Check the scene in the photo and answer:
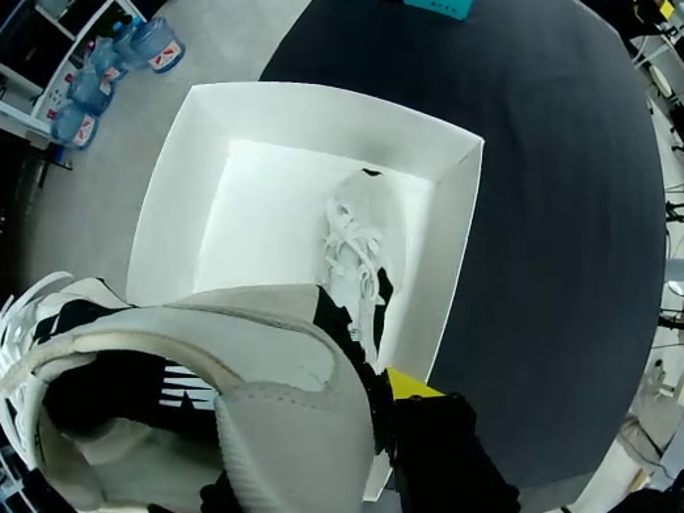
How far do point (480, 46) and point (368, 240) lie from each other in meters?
0.46

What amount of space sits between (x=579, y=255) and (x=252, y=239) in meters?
0.52

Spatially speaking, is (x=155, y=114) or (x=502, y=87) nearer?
(x=502, y=87)

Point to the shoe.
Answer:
(206,403)

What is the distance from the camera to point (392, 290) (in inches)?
12.14

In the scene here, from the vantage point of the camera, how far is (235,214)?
361 mm

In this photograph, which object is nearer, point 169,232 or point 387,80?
point 169,232

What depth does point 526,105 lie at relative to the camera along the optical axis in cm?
35.4

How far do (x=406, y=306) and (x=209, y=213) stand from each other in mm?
301

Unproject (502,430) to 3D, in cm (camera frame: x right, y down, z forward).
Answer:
(26.0, 28.8, 33.3)

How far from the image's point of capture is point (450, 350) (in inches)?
13.56

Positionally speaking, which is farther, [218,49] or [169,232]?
[218,49]

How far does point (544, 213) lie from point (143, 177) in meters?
1.29

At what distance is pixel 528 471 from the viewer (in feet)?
1.06

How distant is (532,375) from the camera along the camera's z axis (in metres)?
0.34

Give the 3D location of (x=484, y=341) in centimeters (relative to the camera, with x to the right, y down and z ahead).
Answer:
(20.0, 12.1, 34.3)

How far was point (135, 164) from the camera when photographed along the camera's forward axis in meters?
0.90

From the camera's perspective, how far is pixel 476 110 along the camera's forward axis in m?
0.36
